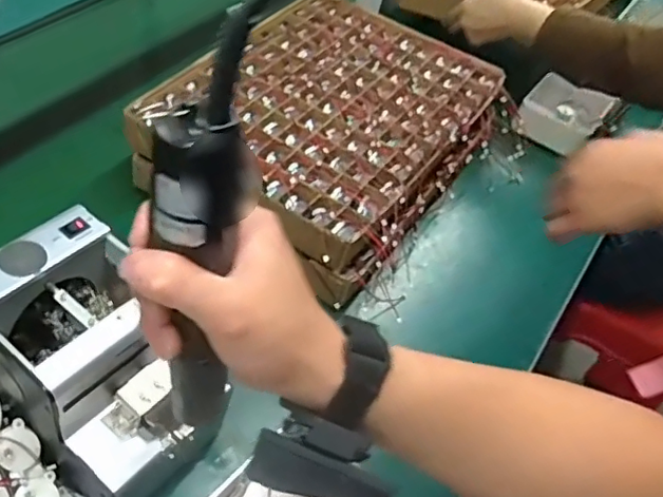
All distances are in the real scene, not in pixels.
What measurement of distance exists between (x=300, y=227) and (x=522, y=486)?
12.44 inches

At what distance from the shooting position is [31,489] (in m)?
0.39

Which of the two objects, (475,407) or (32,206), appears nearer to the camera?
(475,407)

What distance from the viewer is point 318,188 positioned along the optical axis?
626mm

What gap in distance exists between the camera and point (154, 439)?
0.41 metres

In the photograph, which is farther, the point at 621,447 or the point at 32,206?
the point at 32,206

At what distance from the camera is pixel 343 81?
77.8 centimetres

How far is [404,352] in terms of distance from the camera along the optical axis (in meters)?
0.34

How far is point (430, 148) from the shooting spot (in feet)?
2.38

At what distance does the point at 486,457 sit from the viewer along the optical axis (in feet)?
1.13

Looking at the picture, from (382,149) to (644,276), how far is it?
0.48 meters

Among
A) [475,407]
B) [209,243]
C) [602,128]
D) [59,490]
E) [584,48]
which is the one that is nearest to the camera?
[209,243]

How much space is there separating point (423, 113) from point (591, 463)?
1.629 feet

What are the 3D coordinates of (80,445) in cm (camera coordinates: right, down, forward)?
(-17.5, 13.8, 38.5)

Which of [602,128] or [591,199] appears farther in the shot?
[602,128]

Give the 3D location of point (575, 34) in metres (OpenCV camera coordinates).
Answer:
(0.276, -0.247, 0.832)

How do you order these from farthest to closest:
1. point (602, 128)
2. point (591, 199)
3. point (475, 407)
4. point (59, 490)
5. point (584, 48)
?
point (602, 128) > point (584, 48) > point (591, 199) > point (59, 490) > point (475, 407)

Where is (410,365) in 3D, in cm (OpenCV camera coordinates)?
(4.0, 6.5, 33.7)

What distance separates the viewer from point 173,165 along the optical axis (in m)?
0.24

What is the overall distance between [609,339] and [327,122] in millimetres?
711

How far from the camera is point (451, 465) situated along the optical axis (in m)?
0.35

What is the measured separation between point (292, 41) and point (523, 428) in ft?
2.02
